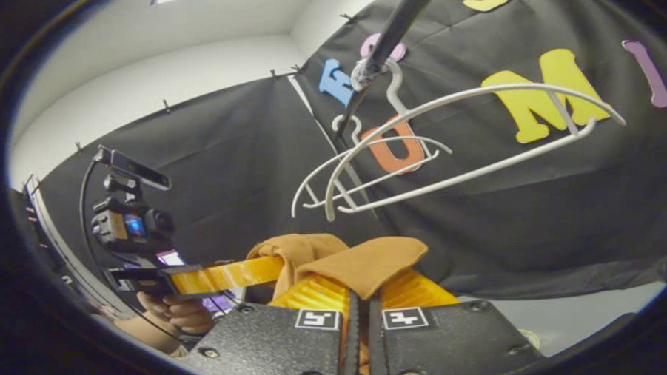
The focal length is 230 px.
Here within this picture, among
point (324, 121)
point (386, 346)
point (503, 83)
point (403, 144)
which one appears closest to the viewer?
point (386, 346)

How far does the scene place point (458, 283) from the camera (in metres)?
0.986

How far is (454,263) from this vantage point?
0.987 metres

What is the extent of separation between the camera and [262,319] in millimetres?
67

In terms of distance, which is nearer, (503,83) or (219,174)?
(503,83)

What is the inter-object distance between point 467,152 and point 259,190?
103.8 cm

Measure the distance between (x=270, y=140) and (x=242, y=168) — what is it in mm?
253

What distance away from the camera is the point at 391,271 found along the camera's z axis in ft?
0.352

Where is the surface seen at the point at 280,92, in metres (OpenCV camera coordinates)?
(-0.262, -0.506, 0.952)

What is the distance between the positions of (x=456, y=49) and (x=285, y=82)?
77.4 cm

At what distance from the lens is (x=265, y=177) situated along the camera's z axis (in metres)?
1.165

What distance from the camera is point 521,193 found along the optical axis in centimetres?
61.1

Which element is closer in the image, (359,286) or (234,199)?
(359,286)

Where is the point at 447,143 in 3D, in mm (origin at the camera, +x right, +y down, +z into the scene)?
(431, -195, 762)

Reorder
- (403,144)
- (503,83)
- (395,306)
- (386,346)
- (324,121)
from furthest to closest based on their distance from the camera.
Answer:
(324,121), (403,144), (503,83), (395,306), (386,346)

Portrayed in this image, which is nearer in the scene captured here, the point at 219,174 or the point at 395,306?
the point at 395,306

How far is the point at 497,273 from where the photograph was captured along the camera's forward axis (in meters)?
0.823

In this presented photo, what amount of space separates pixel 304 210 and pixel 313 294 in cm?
107.2

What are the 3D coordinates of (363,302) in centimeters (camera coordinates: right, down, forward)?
(1.2, 6.1, 9.0)

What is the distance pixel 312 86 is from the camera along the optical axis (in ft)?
3.770

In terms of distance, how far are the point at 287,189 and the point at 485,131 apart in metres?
0.959

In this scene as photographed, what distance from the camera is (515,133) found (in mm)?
534

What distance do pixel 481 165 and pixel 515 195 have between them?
0.201m
